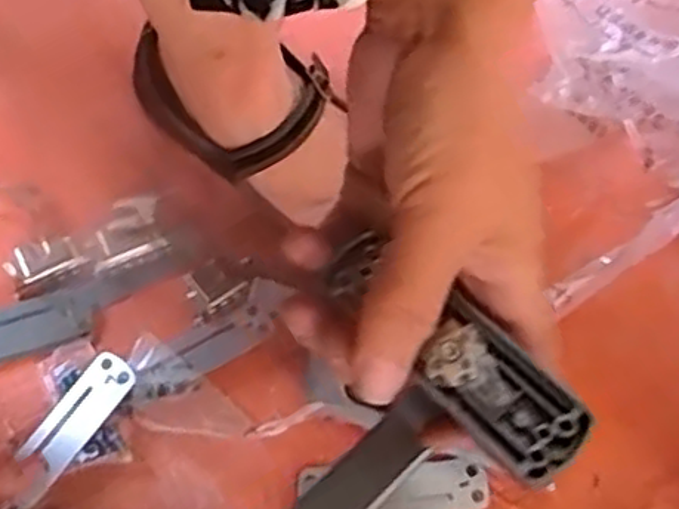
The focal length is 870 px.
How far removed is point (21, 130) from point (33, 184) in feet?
0.14

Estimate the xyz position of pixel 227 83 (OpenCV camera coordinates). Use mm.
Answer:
(-54, -82, 413)

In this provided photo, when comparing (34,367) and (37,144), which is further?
(37,144)

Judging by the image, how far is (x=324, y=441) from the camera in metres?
0.46

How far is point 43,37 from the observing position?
0.58m

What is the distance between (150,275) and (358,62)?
0.25 m

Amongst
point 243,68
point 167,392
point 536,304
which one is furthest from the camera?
point 167,392

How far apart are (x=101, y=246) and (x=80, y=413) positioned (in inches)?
3.85

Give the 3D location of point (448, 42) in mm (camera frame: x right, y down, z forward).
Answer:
(32, -62, 250)

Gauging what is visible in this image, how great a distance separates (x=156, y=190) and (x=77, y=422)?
0.14 meters

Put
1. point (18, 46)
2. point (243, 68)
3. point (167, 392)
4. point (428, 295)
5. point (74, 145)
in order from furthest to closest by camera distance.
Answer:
point (18, 46) > point (74, 145) > point (167, 392) > point (243, 68) > point (428, 295)

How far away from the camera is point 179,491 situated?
1.478 ft

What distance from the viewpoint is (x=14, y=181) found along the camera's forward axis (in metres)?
0.51

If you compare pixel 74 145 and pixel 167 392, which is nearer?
pixel 167 392

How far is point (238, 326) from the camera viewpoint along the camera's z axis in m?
0.48

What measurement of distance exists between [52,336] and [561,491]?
287 millimetres

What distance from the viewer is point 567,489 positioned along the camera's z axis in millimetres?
459

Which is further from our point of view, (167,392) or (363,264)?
(167,392)

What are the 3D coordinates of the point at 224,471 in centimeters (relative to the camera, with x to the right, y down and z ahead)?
(-6.0, 11.3, 45.6)

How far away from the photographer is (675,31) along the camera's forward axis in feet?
1.54

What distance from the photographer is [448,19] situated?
252 millimetres

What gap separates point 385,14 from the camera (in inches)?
10.72

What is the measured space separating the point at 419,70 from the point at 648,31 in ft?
0.89
